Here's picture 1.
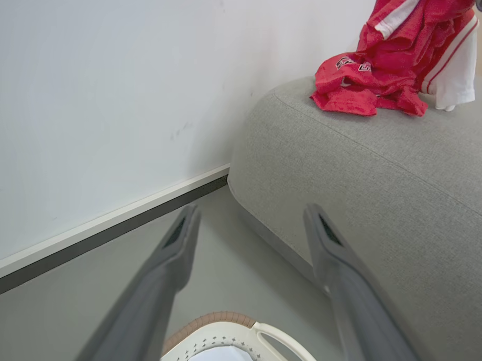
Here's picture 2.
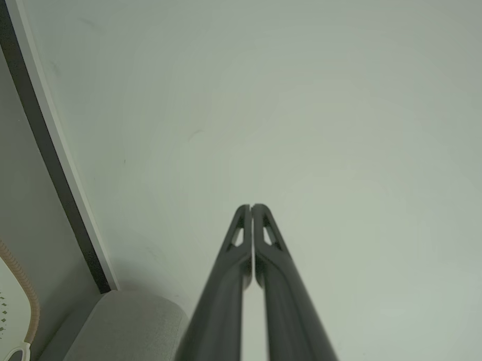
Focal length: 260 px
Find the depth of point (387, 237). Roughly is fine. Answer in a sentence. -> Judging by eye, point (387, 237) is 678 mm from the camera.
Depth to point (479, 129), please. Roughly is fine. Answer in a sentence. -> The depth of point (479, 129) is 526 mm.
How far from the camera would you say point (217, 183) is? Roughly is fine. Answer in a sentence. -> Judging by eye, point (217, 183) is 631 mm from the camera.
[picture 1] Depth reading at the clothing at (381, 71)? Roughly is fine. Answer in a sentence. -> The distance between the camera and the clothing at (381, 71) comes out to 397 mm.
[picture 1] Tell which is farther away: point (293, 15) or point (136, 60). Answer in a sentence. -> Between point (293, 15) and point (136, 60), the one lying at greater depth is point (293, 15).
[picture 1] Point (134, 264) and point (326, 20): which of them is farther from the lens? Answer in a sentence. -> When point (134, 264) and point (326, 20) are compared by camera distance, the farther is point (326, 20).
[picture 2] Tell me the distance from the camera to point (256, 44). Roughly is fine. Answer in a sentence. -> The depth at point (256, 44) is 487 mm.
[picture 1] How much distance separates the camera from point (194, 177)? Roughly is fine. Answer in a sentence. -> Measured from the camera, point (194, 177) is 632 mm away.
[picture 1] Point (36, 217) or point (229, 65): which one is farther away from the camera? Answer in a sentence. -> For point (36, 217) versus point (229, 65), the deeper object is point (229, 65).
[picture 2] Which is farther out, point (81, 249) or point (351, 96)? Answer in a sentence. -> When point (81, 249) and point (351, 96) are compared by camera distance, the farther is point (81, 249).
